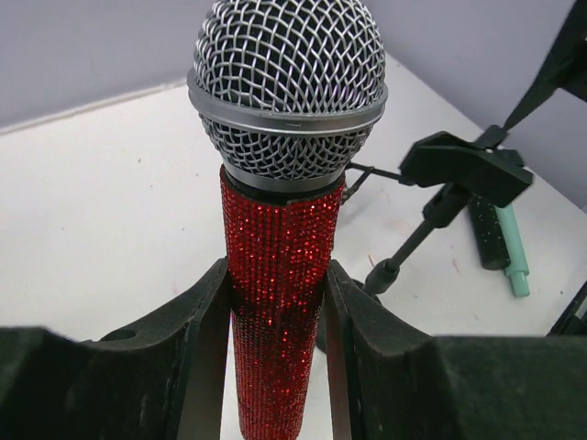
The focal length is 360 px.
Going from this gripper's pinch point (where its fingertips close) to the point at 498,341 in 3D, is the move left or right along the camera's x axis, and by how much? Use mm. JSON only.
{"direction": "right", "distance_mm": 26}

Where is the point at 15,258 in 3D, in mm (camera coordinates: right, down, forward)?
(-339, 41, 429)

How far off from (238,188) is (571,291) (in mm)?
678

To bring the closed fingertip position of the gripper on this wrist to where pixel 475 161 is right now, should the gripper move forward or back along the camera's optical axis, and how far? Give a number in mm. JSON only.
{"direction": "forward", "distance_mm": 72}

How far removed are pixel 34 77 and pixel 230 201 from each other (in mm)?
575

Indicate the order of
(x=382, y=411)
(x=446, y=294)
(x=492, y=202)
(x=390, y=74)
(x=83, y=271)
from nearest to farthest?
(x=382, y=411) → (x=492, y=202) → (x=83, y=271) → (x=446, y=294) → (x=390, y=74)

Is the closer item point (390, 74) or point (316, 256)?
point (316, 256)

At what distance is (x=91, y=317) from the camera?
0.411 metres

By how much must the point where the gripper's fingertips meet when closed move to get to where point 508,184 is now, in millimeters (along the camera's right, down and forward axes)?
(139, -43, 73)

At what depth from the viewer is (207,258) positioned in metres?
0.482

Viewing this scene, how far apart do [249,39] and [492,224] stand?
60.7 cm

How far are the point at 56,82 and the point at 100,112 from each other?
7.0 centimetres

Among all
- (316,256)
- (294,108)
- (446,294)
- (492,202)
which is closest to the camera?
(294,108)

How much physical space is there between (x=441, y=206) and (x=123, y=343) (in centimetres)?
24.5

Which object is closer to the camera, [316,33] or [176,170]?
[316,33]

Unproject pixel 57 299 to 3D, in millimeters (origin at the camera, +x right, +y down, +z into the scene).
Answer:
(-278, 87, 414)

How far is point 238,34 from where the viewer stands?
7.8 cm

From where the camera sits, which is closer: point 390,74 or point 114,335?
point 114,335

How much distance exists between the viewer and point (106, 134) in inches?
22.16

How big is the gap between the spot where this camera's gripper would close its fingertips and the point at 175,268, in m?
0.351

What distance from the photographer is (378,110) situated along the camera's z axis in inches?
3.57

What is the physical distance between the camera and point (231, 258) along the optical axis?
0.124 meters

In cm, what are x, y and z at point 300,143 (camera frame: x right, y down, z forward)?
(0.1, -1.9, 8.4)

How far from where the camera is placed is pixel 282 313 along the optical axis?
127 mm

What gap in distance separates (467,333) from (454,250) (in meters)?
0.136

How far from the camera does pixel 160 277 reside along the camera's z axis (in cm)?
45.5

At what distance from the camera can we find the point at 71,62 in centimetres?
52.7
